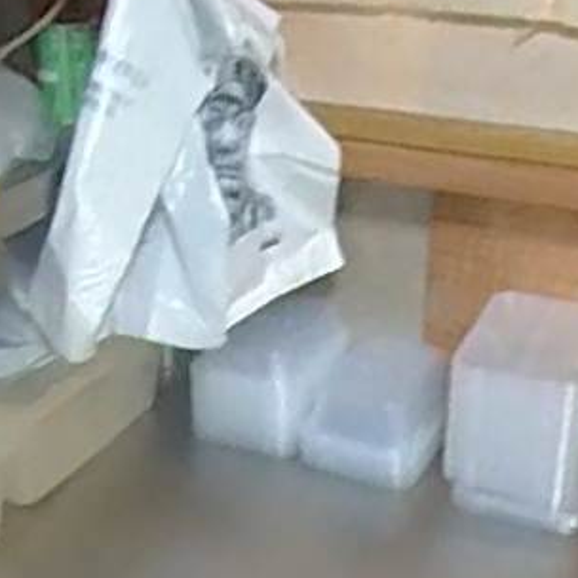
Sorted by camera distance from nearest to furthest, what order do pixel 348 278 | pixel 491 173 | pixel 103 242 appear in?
1. pixel 103 242
2. pixel 491 173
3. pixel 348 278

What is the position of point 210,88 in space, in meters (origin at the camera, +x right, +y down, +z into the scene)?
(-0.072, -0.183, 1.000)

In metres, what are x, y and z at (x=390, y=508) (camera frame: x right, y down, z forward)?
(0.096, 0.207, 1.041)

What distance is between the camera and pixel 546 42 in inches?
38.28

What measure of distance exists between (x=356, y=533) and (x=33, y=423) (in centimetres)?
31.7

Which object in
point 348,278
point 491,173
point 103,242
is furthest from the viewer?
point 348,278

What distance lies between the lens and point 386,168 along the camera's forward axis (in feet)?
3.544

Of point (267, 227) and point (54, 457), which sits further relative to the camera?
point (267, 227)

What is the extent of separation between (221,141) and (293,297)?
22.5 centimetres

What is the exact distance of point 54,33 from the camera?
3.645 ft

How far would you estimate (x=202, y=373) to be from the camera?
1083mm

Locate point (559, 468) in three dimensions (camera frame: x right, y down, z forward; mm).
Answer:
(230, 153, 944)

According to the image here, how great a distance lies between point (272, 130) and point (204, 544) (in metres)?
0.391

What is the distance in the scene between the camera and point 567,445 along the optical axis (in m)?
0.936

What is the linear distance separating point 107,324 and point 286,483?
9.17 inches

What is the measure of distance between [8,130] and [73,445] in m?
0.298

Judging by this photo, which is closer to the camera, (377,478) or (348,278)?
(377,478)

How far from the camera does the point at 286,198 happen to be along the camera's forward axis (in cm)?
108.5

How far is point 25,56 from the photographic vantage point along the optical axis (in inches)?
43.16

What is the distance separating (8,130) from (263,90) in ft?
0.767

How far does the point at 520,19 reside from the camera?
3.212 feet

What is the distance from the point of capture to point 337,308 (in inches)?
46.10

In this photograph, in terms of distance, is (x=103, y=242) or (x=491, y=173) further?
(x=491, y=173)
